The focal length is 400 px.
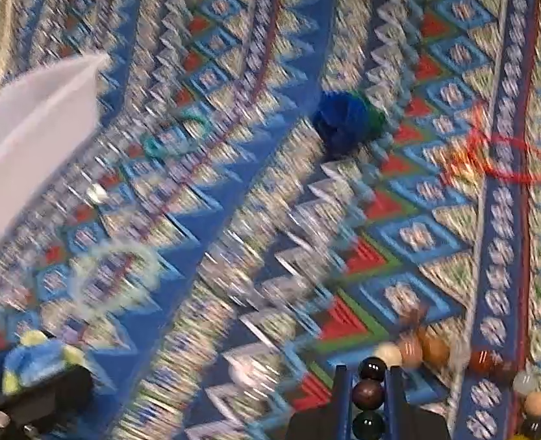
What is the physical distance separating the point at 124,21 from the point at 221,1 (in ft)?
0.396

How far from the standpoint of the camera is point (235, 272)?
0.197 meters

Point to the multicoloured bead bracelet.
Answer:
(434, 351)

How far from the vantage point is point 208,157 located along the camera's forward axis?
28.0 cm

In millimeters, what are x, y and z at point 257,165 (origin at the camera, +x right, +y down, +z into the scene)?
(-9, -35, 258)

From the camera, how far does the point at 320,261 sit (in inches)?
7.44

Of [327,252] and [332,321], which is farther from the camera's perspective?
[327,252]

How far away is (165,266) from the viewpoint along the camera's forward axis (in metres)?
0.213

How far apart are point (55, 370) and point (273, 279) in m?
0.110

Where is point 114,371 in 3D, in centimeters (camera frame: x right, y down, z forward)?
(-7.8, 6.8, 17.1)

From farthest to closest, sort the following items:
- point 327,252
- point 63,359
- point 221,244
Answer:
point 221,244 > point 327,252 > point 63,359

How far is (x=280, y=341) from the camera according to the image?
0.533ft

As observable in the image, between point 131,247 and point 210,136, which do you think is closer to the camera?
point 131,247

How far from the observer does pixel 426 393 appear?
13.0 centimetres

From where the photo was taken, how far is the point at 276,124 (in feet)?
0.952

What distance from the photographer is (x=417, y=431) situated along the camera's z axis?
7.2 cm

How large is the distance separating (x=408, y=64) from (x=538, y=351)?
229 mm

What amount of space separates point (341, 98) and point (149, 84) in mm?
231
